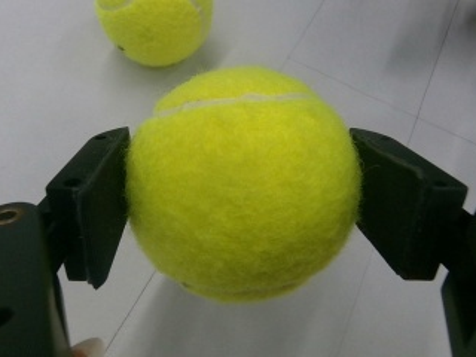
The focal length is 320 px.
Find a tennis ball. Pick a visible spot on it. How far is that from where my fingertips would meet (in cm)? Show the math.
Where the fingertips would meet: at (231, 164), depth ≈ 10.8 cm
Tennis ball: at (244, 176), depth ≈ 7.7 cm
Forward = object depth - fingertip depth = 7.7 - 10.8 = -3.1 cm
Right of the fingertips ≈ 0.2 cm
Down from the fingertips ≈ 0.4 cm
Total distance = √(forward² + right² + down²) = √((-3.1)² + 0.2² + 0.4²) = 3.1 cm
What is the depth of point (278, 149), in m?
0.078
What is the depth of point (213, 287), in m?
0.088
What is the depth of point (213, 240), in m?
0.080
